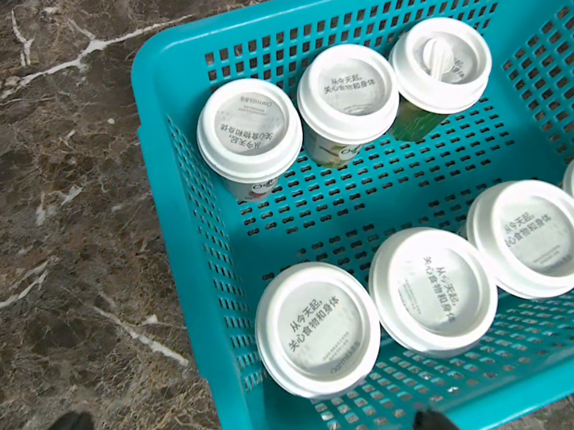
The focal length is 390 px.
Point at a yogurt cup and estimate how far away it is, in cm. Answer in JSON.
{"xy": [249, 125], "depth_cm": 26.7}
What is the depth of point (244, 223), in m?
0.319
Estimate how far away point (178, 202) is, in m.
0.214
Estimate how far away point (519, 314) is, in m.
0.259
